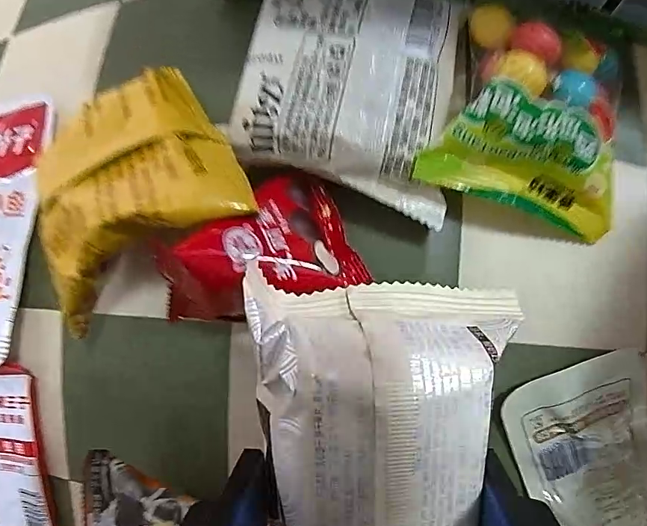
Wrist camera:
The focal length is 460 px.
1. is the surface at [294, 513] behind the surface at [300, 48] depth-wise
no
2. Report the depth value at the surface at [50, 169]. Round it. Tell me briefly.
That's 0.16 m.
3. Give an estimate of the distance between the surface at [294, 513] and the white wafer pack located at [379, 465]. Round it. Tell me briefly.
Roughly 0.02 m in a straight line.
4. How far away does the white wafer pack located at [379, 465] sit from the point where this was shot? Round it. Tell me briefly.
About 0.09 m from the camera.
